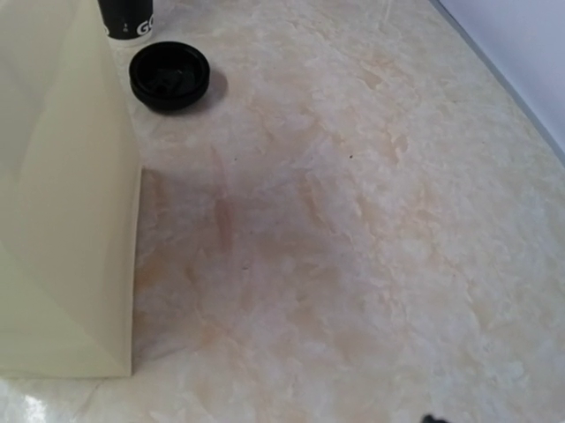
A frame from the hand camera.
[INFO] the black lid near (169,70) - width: 8.8 cm
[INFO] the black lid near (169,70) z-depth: 50.3 cm
